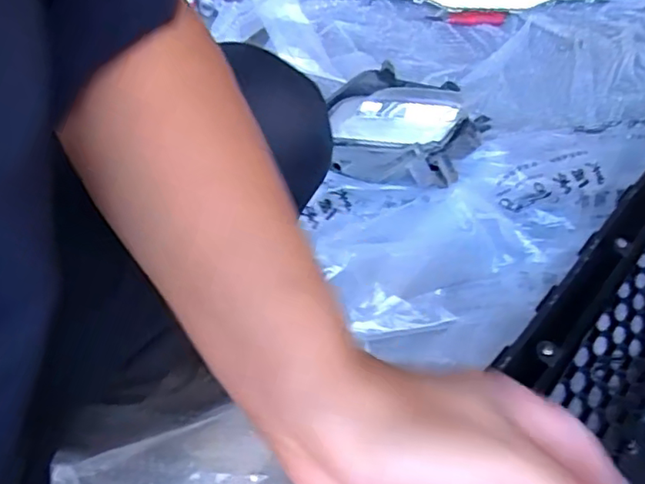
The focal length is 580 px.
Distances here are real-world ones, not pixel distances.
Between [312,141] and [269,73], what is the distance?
0.192 feet

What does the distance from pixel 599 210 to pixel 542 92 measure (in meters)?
0.284

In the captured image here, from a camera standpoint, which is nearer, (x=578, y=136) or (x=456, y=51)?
(x=578, y=136)

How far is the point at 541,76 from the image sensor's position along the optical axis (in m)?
1.080

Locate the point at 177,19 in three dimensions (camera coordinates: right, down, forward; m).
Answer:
(-0.068, -0.104, 0.273)

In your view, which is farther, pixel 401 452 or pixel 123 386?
pixel 123 386

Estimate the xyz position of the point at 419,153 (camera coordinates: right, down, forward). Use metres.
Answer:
(0.146, -0.132, 0.870)

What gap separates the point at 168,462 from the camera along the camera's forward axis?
0.604m

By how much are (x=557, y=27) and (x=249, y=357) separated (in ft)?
3.945

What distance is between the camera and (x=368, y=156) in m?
0.880

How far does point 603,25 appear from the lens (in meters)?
1.202

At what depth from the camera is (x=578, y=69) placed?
1.086 meters

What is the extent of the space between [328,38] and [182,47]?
97.8 cm

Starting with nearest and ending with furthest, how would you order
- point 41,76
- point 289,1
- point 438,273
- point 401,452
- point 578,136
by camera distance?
point 41,76
point 401,452
point 438,273
point 578,136
point 289,1

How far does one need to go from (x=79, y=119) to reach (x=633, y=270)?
0.703 m

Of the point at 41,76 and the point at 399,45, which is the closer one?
the point at 41,76

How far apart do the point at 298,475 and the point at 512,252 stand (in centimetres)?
64.4

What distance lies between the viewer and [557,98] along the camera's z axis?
1020mm

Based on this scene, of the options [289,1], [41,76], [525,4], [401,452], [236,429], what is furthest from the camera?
[525,4]

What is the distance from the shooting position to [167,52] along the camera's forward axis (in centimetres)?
26.8

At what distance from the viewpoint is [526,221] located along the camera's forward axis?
85.2 centimetres

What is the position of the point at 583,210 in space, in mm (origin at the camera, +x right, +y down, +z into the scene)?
(389, -47, 868)

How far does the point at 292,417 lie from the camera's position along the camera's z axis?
220 millimetres
